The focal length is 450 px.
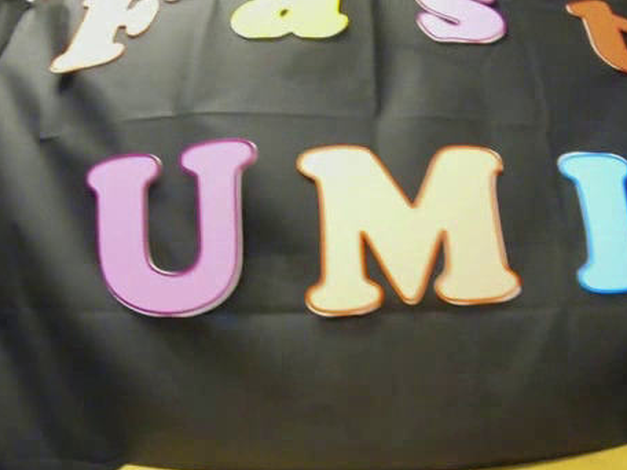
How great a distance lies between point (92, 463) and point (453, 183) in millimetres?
851

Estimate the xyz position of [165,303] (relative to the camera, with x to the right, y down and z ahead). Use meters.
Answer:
(-0.232, 0.114, 0.652)

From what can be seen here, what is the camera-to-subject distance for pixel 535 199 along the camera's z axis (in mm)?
646

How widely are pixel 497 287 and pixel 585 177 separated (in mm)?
277

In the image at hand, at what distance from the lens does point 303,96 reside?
0.705m

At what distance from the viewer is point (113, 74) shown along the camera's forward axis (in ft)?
2.437

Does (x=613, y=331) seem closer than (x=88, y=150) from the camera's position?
Yes

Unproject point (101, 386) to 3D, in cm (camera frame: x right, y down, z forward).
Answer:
(-37.7, 28.2, 65.9)

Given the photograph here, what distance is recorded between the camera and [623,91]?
2.183 feet

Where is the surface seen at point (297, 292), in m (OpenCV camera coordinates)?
(-0.024, 0.094, 0.639)

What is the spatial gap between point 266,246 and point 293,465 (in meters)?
0.394

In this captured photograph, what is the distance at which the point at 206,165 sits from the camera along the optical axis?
0.669 m

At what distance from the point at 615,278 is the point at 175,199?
733 millimetres

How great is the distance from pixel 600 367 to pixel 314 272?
49.7 cm

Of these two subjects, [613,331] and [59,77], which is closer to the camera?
[613,331]

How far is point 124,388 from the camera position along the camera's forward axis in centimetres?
65.3

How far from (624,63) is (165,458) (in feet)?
4.076

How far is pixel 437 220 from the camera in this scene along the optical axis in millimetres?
647

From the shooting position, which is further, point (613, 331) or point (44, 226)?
point (44, 226)

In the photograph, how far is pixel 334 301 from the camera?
0.630 m

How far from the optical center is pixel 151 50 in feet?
2.468
